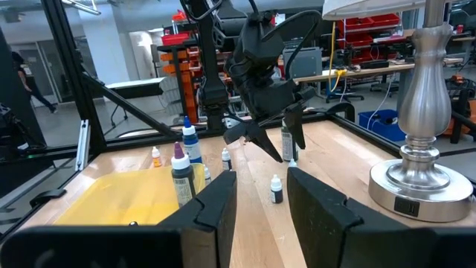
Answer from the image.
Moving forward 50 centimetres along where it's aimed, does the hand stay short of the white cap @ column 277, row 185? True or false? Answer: False.
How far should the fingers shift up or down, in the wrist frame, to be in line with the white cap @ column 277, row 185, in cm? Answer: Down 15.7 centimetres.
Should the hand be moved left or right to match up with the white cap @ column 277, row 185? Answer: Right.
